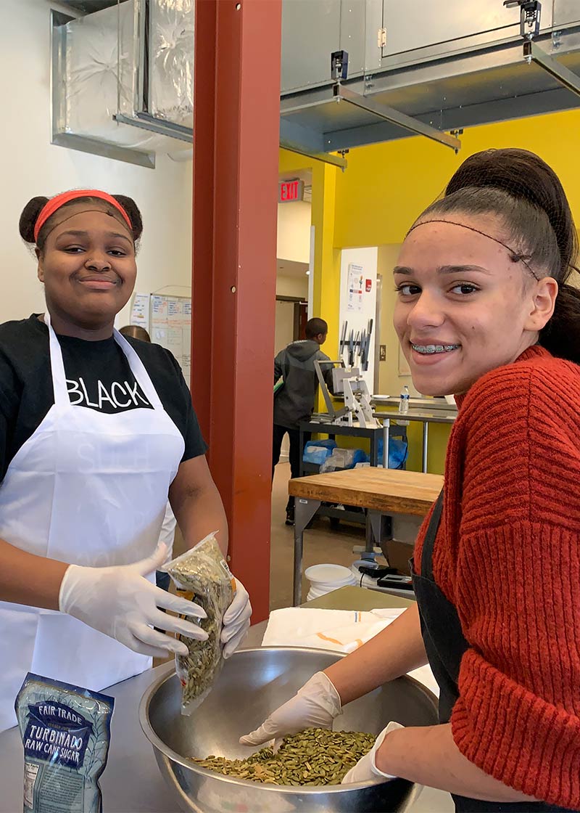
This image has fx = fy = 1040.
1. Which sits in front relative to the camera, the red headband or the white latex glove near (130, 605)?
The white latex glove
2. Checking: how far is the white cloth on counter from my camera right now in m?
Approx. 1.74 meters
